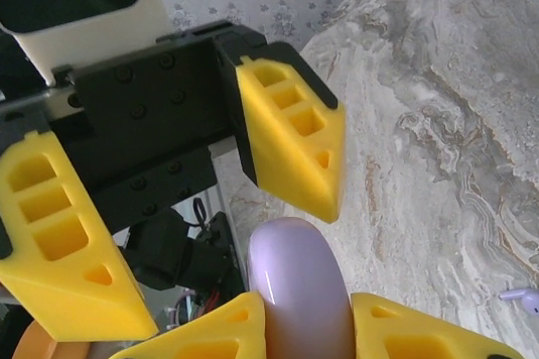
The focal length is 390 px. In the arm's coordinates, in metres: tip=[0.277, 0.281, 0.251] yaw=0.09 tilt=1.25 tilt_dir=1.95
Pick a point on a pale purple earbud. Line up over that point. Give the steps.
Pale purple earbud: pixel (534, 301)
Where the gripper would land: (311, 313)
Offset right in the picture ~ 0.005 m
Offset up in the picture ~ 0.063 m
Picture right, in the arm's axes = (cos(yaw), sin(yaw)) = (cos(0.09), sin(0.09)) = (0.996, 0.090)
Picture up, in the arm's axes = (-sin(yaw), cos(yaw)) = (-0.090, 0.996)
Move = offset right * picture right + offset up * picture up = 0.005 * (0.996, 0.090) + 0.063 * (-0.090, 0.996) = (-0.001, 0.063) m
Target = tip + move = (0.277, 0.281) + (-0.001, 0.063) = (0.276, 0.344) m
Distance to move = sqrt((-0.001)**2 + 0.063**2) = 0.063 m
Lined up already (within 0.02 m)? 0.063 >= 0.02, so no
